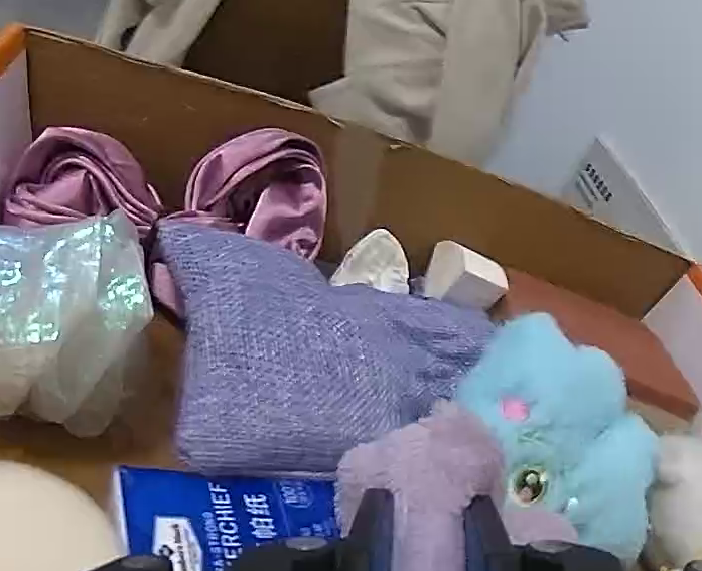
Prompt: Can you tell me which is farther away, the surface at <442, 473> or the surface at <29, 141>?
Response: the surface at <29, 141>

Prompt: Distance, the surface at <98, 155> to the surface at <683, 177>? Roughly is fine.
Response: 107 cm

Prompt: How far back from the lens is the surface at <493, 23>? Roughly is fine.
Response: 85 cm

